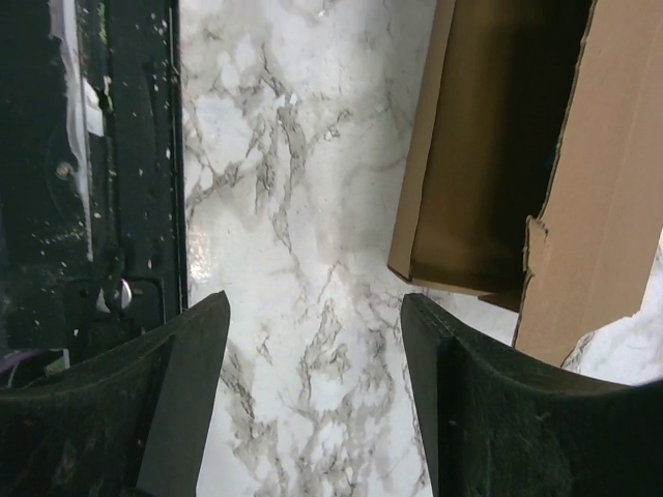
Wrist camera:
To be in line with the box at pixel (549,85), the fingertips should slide 7 inches right.
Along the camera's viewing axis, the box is 13 inches out.
